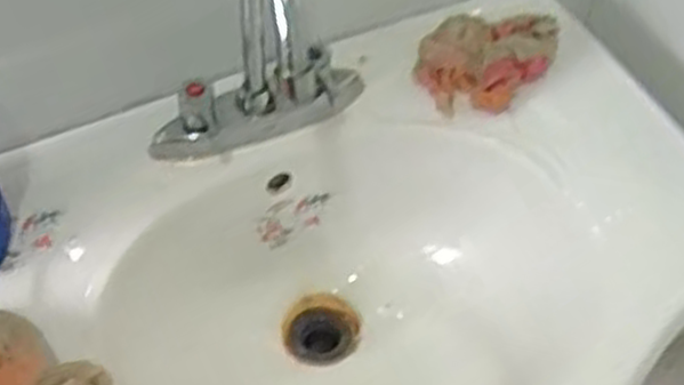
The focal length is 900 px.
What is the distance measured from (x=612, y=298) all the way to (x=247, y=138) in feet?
1.023

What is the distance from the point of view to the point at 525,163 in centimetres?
76.0

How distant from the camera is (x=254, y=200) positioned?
775 millimetres

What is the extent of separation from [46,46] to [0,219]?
0.448 ft

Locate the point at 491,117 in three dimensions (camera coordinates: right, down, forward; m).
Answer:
(0.122, -0.061, 0.788)

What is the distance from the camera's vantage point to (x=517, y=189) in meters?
0.763

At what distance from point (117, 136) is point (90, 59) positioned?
0.085 m

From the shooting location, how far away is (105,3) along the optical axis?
668 mm

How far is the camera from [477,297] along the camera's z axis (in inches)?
30.48

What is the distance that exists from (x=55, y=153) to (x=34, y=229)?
3.22 inches

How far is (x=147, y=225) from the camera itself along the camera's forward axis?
2.340 ft

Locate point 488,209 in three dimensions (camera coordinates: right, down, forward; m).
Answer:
(0.119, 0.016, 0.774)

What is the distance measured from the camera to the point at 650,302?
0.668 meters

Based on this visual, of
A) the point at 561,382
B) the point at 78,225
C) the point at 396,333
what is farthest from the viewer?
the point at 396,333

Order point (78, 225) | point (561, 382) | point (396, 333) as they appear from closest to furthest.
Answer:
point (561, 382) → point (78, 225) → point (396, 333)

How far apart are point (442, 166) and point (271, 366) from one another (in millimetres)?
229

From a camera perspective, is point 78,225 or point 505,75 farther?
point 505,75

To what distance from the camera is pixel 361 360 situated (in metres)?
0.808

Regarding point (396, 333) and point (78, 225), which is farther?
point (396, 333)

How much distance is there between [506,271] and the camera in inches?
30.14

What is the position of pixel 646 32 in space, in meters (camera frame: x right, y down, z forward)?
(0.295, -0.154, 0.955)

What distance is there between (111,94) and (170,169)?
0.081 metres
